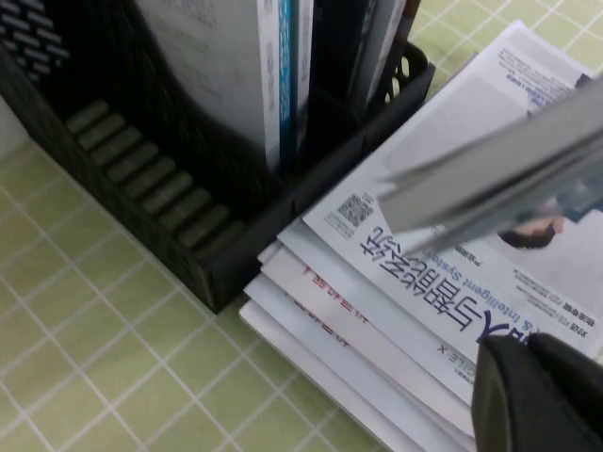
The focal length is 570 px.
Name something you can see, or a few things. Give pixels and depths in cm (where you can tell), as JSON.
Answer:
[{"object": "magazines", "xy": [377, 312], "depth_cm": 40.8}, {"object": "cloth", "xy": [95, 378], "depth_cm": 44.1}, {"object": "book", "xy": [509, 180]}, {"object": "black rack", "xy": [142, 188], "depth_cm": 52.1}]

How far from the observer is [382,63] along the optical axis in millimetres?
452

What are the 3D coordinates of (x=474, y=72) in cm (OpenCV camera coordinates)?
(14.7, -13.8, 49.8)

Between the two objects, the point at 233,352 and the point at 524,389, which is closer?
the point at 524,389

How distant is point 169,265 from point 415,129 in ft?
0.754

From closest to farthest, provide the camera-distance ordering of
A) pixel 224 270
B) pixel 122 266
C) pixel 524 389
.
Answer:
pixel 524 389 → pixel 224 270 → pixel 122 266

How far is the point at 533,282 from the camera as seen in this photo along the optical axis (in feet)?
1.322

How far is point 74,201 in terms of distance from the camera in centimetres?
51.6

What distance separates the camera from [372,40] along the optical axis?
42.8 centimetres

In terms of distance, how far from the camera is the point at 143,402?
1.420 feet

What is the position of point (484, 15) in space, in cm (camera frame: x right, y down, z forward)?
(19.6, -23.5, 62.5)

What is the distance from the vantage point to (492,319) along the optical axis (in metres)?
0.390

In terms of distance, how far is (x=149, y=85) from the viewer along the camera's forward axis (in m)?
0.463

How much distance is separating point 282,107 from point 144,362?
0.728 ft

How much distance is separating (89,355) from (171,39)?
9.73 inches

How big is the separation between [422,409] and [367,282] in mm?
92

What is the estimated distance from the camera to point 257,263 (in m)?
0.446

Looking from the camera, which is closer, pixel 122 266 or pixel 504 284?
pixel 504 284
